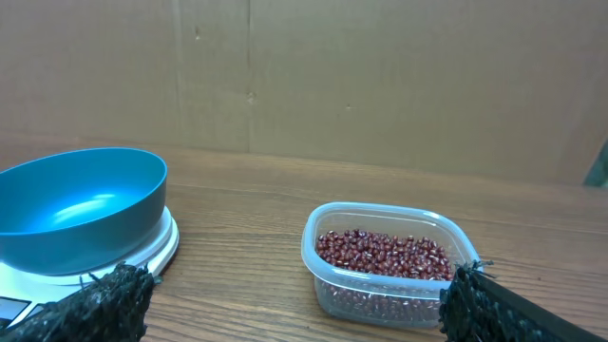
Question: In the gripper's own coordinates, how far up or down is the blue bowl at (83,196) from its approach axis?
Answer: 11.2 cm down

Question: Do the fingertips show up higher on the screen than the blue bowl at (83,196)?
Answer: No

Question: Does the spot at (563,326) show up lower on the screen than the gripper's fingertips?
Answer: Yes

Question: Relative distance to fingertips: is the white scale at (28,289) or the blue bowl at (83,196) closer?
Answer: The white scale

